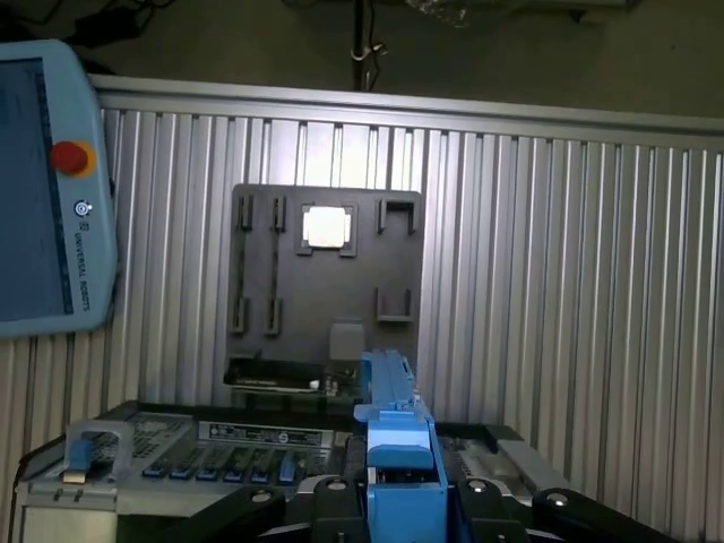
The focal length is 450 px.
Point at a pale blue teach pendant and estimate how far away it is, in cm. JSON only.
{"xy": [57, 192], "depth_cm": 44.6}
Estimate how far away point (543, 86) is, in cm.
134.3
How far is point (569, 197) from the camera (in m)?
0.500
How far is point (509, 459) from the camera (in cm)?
39.7
